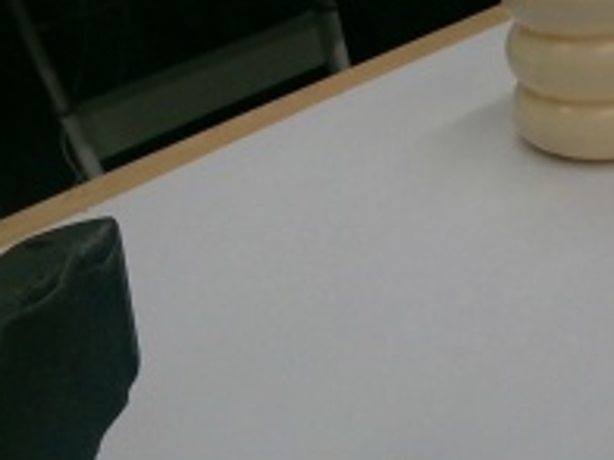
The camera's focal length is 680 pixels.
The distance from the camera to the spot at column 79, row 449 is 8 centimeters.
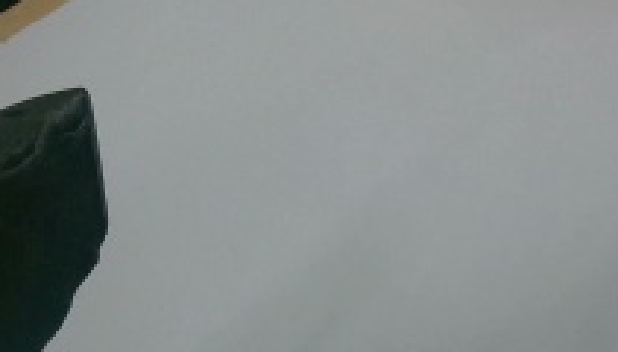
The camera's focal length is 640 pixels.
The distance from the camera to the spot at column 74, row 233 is 9 centimeters.
